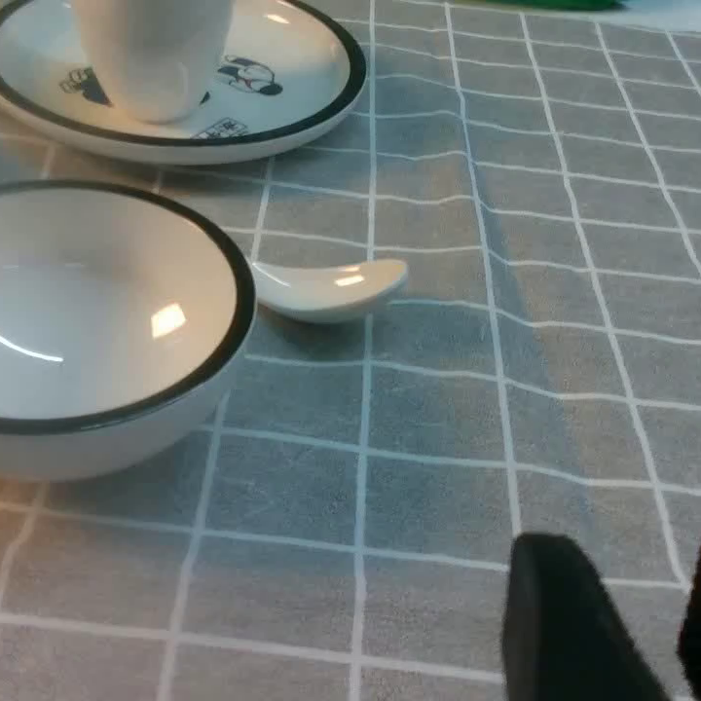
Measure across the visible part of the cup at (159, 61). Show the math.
True size ~ 6.0 cm
Edges: (89, 61), (219, 61)
Apparent size = 219 - 89 = 130 px
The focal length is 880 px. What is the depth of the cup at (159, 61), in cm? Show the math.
Distance = focal length * true size / apparent size = 880 * 6.0 / 130 = 40.6 cm
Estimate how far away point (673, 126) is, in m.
0.471
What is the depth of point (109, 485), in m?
0.269
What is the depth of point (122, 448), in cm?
22.8
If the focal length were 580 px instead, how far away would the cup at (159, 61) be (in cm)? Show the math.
Distance = focal length * true size / apparent size = 580 * 6.0 / 130 = 26.8 cm
